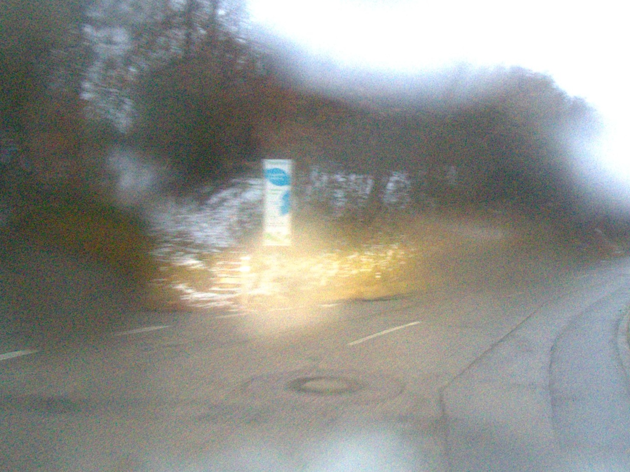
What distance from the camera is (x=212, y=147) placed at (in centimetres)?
2696

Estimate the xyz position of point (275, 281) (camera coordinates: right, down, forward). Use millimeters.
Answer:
(-859, 964, 15776)

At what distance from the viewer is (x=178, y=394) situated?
6.68 metres

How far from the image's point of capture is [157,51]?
1540 cm

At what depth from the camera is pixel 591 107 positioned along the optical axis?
43.0m

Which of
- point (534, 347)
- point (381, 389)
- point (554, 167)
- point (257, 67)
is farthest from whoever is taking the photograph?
point (554, 167)

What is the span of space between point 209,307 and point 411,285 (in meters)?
7.37

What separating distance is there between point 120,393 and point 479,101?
716 inches

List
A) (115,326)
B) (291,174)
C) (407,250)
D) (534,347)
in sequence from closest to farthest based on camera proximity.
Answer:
(534,347) → (115,326) → (291,174) → (407,250)

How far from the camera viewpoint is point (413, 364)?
819 centimetres

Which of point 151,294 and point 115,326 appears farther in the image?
point 151,294

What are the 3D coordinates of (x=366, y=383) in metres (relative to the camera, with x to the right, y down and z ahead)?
(0.54, 1.46, 7.37)

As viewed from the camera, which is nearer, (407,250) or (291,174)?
(291,174)

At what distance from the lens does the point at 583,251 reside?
45.0 metres

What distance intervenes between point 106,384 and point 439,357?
3863mm

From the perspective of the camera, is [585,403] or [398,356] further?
[398,356]

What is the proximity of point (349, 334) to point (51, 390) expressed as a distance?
15.5 feet

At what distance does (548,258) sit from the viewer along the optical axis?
36.1 metres

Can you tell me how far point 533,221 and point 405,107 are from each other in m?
20.6

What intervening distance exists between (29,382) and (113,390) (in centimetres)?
97

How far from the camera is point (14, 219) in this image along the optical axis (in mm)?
28471

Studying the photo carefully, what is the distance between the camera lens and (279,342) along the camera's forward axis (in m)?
9.95

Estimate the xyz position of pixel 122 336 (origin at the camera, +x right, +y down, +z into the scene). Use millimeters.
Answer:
(-2741, 1369, 10342)
